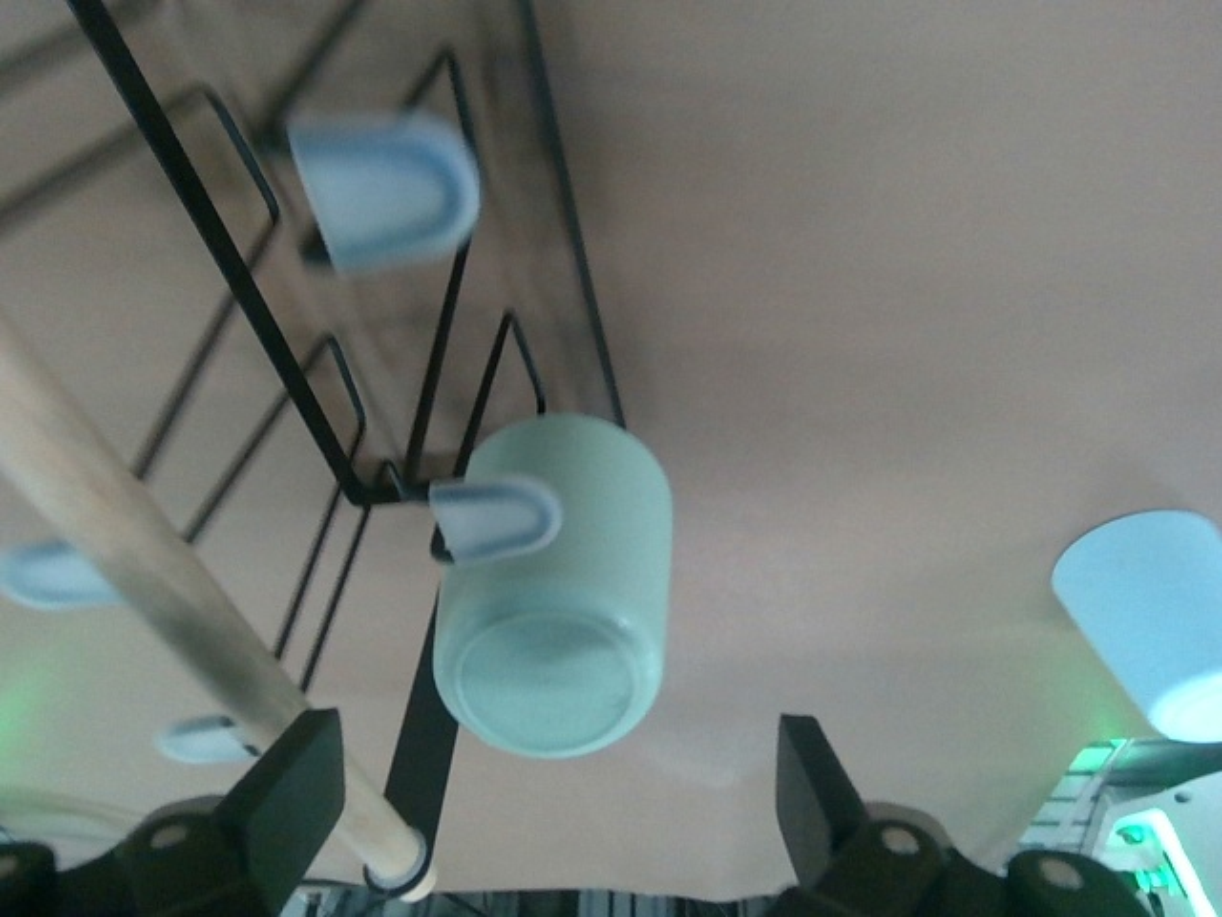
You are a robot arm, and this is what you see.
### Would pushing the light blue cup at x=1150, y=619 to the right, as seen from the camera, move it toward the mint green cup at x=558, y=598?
no

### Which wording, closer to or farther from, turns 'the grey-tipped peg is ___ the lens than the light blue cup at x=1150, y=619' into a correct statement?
closer to

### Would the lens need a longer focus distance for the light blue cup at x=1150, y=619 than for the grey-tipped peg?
yes

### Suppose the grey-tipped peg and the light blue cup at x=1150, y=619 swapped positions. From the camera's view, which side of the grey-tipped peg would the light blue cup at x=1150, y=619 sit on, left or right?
left

